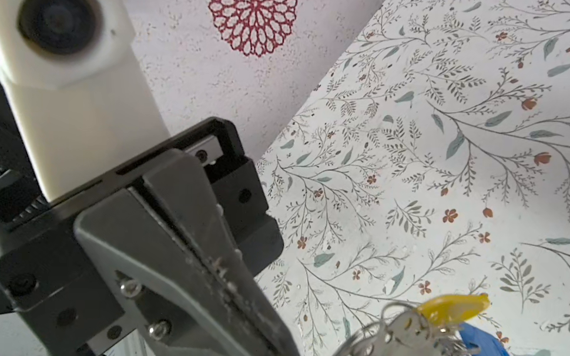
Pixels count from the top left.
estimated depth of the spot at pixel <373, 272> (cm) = 44.5
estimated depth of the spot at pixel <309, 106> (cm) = 72.3
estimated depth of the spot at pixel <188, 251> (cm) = 12.2
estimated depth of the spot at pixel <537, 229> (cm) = 35.2
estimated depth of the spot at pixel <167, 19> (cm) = 65.7
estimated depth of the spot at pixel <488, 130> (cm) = 44.3
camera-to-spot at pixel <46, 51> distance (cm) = 11.6
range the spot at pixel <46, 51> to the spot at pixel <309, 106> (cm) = 62.4
